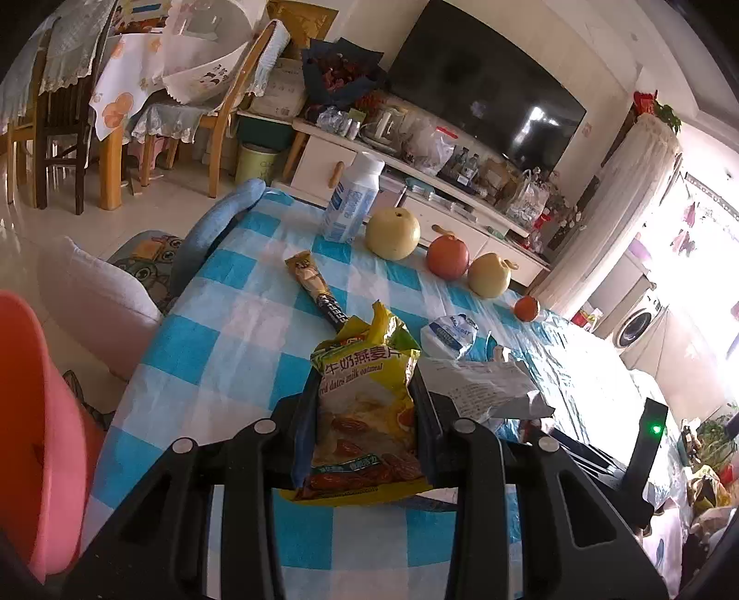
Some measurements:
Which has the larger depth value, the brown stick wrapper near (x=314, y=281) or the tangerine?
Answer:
the tangerine
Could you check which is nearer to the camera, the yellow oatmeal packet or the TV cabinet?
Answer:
the yellow oatmeal packet
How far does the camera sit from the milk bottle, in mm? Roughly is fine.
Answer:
about 363 millimetres
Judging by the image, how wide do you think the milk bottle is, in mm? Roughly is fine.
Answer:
about 56 millimetres
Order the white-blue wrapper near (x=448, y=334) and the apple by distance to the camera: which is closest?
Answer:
the white-blue wrapper
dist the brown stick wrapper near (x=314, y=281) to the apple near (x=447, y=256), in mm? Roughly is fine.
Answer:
about 242 millimetres
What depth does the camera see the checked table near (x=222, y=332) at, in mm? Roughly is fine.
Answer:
about 220 millimetres
